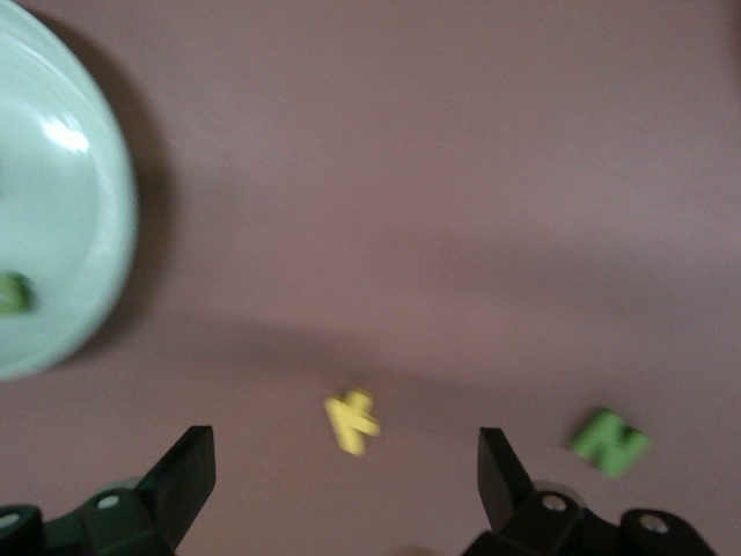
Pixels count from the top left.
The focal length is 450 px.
If the gripper stays put, must the green plate @ (57, 174) move to the right to align with it? -> Yes
With the green plate @ (57, 174) as the goal, is the required motion of the yellow letter to the left or to the right in the image? -> left
Which vertical direction in the image takes the gripper away from the green plate @ (57, 174), down or up? -> down
